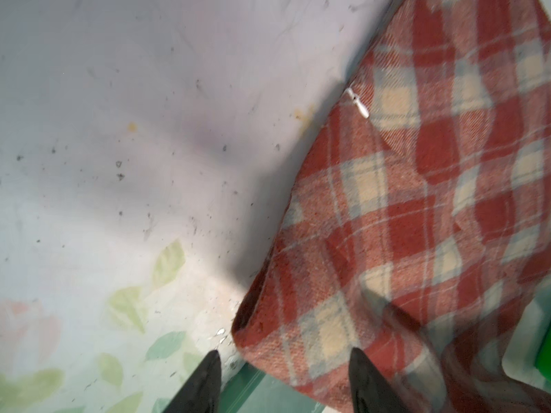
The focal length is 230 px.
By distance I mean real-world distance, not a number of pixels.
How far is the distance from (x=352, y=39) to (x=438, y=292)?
0.235 m

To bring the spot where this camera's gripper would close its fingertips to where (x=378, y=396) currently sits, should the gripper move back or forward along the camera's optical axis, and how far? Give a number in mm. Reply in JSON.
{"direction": "back", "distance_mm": 28}

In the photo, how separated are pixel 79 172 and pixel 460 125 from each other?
290 mm

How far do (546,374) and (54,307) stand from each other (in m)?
0.649

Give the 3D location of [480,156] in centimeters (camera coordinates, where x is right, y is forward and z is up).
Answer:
(20.1, 22.2, 4.5)

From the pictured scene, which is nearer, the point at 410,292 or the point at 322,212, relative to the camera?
the point at 322,212

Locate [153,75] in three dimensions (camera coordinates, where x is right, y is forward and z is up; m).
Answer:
(-0.068, 0.137, 0.068)

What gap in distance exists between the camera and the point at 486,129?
8.61 inches

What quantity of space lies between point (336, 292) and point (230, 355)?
0.304 feet

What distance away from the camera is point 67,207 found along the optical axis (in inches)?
5.06

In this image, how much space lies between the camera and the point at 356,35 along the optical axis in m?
0.181

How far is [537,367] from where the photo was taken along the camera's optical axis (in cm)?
36.4

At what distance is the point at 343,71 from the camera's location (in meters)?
0.180

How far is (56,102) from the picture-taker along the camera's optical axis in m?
0.123

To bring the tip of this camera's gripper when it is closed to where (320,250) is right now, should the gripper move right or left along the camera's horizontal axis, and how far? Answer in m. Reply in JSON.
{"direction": "right", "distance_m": 0.030}

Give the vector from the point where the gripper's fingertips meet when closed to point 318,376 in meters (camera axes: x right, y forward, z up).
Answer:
(0.026, 0.056, -0.049)

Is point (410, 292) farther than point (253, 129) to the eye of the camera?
Yes

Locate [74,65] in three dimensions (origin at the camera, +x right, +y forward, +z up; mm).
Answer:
(-100, 125, 65)

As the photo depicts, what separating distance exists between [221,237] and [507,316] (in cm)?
38.4

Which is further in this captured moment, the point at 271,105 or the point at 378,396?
the point at 271,105

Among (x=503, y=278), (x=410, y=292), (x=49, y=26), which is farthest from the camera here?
(x=503, y=278)

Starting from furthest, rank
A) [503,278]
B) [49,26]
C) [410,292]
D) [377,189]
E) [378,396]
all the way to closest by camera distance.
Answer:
[503,278] > [410,292] > [377,189] > [49,26] > [378,396]

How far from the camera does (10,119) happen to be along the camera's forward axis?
11.8cm

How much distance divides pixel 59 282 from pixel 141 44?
129 millimetres

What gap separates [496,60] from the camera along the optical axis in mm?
213

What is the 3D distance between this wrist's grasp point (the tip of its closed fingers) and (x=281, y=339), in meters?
0.052

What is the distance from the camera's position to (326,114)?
0.179 m
